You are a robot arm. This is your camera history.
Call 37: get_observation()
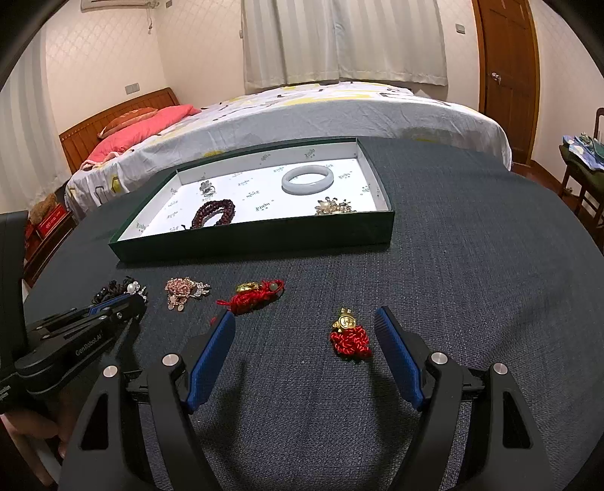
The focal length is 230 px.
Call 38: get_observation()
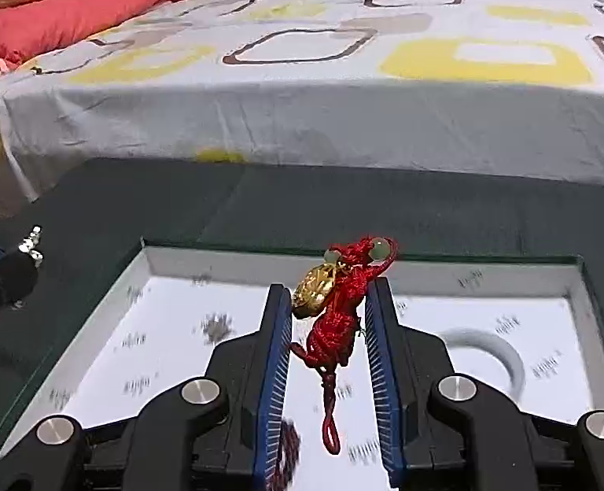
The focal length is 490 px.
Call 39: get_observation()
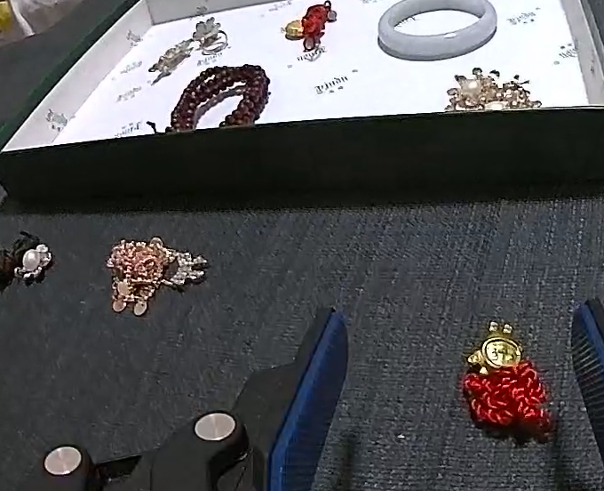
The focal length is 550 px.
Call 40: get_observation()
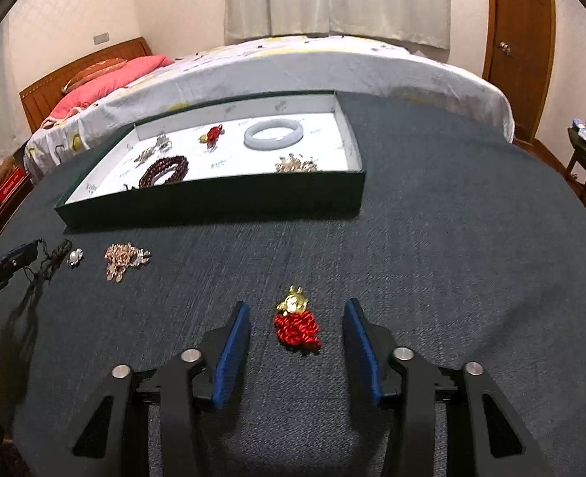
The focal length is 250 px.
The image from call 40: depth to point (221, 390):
2.4 inches
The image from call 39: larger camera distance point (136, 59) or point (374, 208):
point (136, 59)
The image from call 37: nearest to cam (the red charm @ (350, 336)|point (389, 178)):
the red charm @ (350, 336)
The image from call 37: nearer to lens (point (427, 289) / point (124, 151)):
point (427, 289)
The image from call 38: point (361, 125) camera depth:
20.5 inches
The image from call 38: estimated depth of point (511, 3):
34.9 inches
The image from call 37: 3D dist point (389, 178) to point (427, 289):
7.3 inches
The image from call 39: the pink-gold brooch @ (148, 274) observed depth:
8.6 inches
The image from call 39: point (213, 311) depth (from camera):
7.9 inches
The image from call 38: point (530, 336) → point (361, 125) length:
12.6 inches
